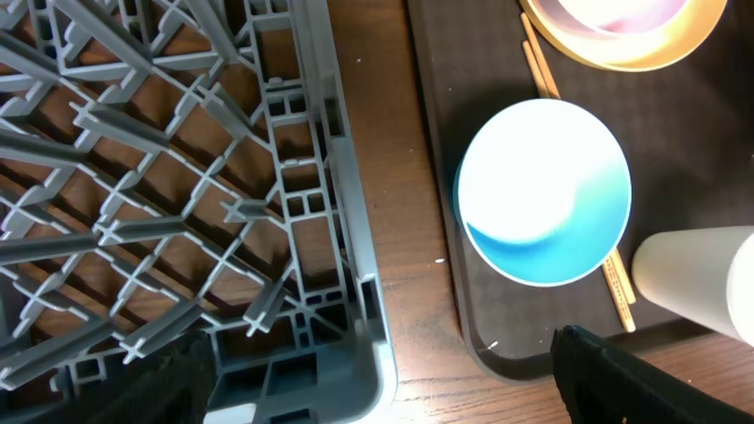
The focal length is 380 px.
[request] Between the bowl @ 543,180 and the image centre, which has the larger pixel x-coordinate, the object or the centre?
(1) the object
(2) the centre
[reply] 1
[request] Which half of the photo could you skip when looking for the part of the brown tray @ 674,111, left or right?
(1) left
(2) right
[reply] 1
